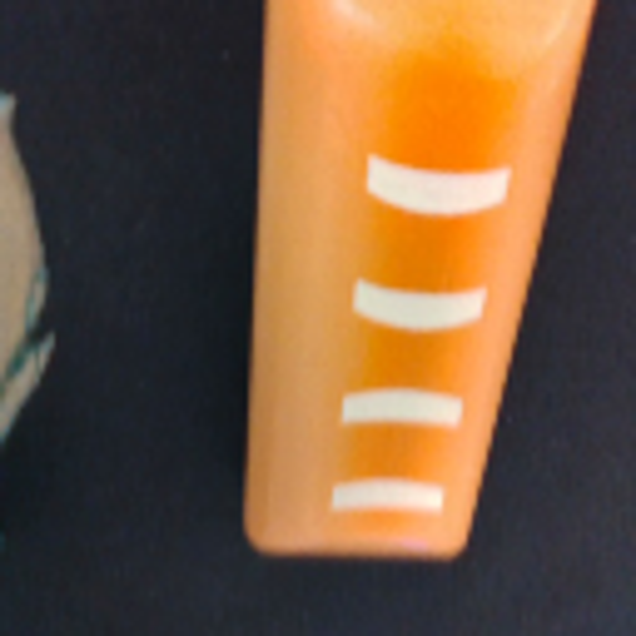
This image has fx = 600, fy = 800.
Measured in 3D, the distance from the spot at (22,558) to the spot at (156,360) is 2.2 in.
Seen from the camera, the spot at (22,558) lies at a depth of 5.8 in.
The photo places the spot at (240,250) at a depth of 4.7 in.
